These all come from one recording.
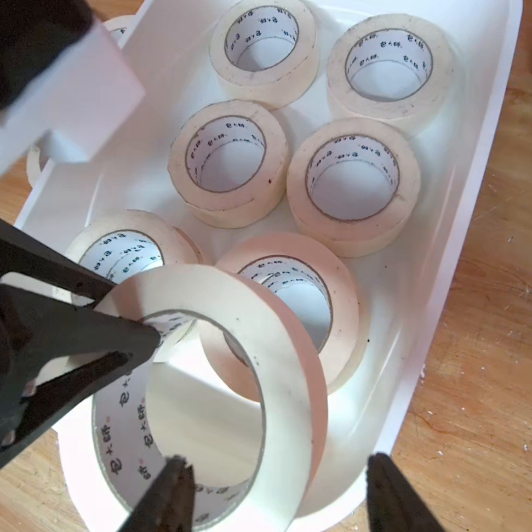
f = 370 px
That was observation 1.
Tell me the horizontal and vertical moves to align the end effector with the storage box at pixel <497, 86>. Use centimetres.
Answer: right by 15.6; up by 7.7
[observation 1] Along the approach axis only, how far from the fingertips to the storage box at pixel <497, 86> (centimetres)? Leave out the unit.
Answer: 23.1
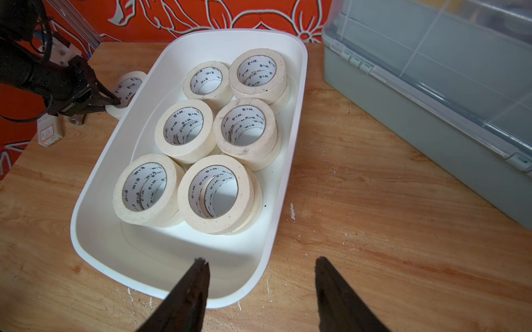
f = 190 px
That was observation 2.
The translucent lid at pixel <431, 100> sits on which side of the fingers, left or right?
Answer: right
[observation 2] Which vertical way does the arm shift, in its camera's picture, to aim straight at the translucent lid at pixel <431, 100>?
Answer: up
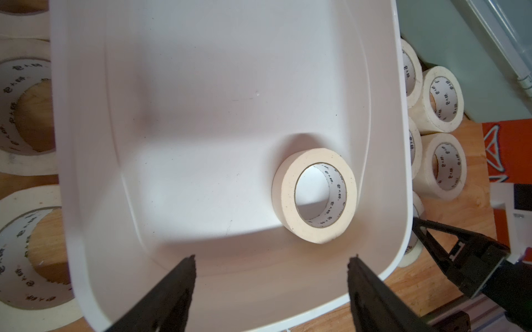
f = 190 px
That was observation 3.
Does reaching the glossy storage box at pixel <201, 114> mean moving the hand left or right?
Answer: left
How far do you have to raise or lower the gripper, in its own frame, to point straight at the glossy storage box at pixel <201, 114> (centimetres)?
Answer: up by 3.0
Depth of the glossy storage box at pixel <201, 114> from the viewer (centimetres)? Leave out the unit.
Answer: 23.7
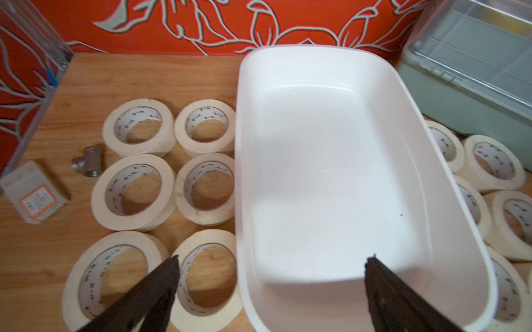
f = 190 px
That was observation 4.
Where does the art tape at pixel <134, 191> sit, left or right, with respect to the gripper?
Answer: left
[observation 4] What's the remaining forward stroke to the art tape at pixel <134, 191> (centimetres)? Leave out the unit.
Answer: 20.3
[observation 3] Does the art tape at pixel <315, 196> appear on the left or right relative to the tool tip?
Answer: right
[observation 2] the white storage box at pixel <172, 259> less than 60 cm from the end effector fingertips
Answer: Yes.
